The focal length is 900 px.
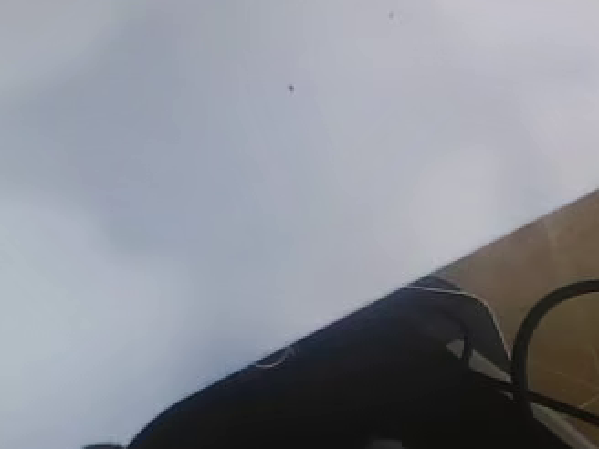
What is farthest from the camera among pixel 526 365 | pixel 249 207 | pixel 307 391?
pixel 526 365

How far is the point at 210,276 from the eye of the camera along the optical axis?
0.856ft

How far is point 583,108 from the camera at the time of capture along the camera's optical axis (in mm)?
307

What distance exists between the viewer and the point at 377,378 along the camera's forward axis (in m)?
0.724

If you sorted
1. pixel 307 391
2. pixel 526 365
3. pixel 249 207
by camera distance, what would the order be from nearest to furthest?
pixel 249 207 < pixel 307 391 < pixel 526 365

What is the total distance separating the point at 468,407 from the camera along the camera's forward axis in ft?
2.165

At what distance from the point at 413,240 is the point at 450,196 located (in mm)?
19

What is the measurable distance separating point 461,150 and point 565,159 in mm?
37

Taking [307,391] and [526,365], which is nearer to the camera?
[307,391]

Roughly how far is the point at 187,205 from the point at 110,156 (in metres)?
0.026

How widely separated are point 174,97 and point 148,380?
82mm

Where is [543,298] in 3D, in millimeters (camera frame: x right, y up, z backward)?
(306, -94, -1163)

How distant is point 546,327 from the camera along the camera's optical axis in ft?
3.843

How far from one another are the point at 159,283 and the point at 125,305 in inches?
0.47

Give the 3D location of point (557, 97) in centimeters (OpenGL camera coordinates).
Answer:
(8.3, 4.1, -30.4)

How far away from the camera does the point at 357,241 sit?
27.7cm

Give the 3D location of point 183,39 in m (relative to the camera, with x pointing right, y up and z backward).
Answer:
(-0.034, 0.054, -0.263)

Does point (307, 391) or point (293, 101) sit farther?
point (307, 391)

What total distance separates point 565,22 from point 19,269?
19.2cm

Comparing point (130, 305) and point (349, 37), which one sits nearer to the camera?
point (130, 305)

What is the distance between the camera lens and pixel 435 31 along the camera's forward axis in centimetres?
29.1

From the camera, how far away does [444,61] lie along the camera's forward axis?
0.955 feet

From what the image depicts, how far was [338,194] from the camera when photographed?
0.276 m
